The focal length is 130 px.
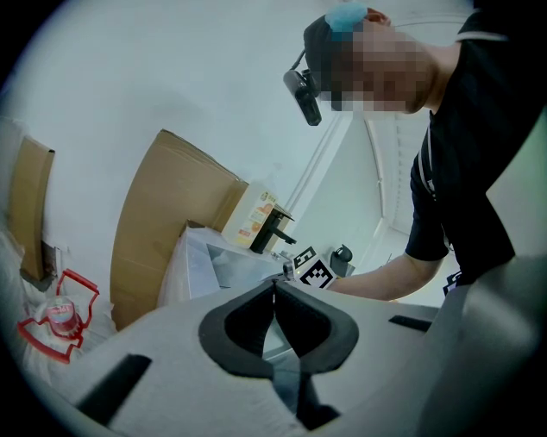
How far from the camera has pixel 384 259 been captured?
309.0 cm

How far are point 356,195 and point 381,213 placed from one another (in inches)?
95.18

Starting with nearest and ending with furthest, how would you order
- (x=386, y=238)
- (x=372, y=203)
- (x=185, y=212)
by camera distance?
(x=185, y=212) → (x=372, y=203) → (x=386, y=238)

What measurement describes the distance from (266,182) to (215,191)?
0.174 m

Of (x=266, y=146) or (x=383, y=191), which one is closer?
(x=266, y=146)

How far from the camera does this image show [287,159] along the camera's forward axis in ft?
1.833

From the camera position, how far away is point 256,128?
430 millimetres

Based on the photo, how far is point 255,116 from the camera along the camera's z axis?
1.346ft

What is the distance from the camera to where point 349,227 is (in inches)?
71.64

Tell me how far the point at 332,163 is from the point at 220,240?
1.188m

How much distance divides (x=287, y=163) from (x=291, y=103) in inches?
11.23

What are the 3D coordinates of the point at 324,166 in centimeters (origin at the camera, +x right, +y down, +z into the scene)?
(29.2, -29.5, 68.2)

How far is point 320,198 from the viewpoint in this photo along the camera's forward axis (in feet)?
3.815

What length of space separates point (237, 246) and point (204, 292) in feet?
0.795

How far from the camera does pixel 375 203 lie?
2407 mm

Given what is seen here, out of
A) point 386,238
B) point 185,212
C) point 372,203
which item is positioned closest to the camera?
point 185,212

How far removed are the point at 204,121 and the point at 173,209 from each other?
0.294m

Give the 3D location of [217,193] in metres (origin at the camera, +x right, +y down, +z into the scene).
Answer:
(-0.188, -0.085, 0.414)

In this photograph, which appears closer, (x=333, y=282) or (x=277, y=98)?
(x=333, y=282)

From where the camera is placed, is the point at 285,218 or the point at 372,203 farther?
the point at 372,203

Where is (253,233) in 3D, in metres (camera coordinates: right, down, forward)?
(-0.066, 0.048, 0.415)

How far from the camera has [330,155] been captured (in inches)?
26.74

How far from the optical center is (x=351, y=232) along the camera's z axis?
1928mm
